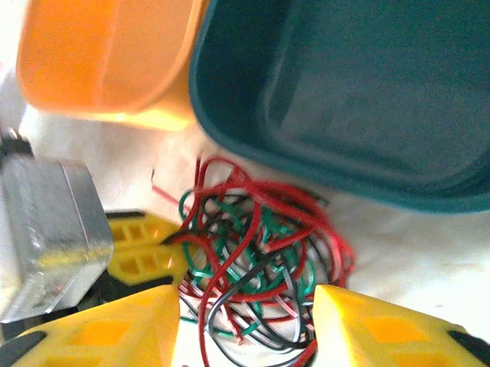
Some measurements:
From the wrist camera view, is the teal plastic tray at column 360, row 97 on the gripper's left side?
no
How far should I advance the hand so its fingertips are level with the teal plastic tray? Tell me briefly.
Roughly 4.7 inches ahead of the tips.
For alignment with the teal plastic tray, how much vertical motion in the tool frame does the gripper need? Tell me briefly.
Move 1.6 inches up.
